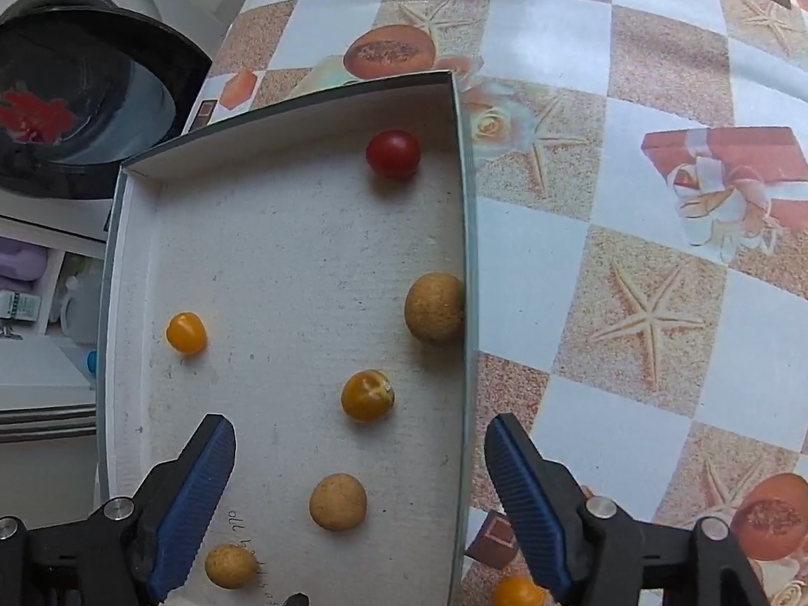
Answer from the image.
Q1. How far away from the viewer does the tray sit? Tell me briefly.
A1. The depth is 22.1 cm.

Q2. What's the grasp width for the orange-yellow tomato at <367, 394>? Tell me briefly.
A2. About 2.2 cm.

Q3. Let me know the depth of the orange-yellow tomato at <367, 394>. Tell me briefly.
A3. Approximately 16.7 cm.

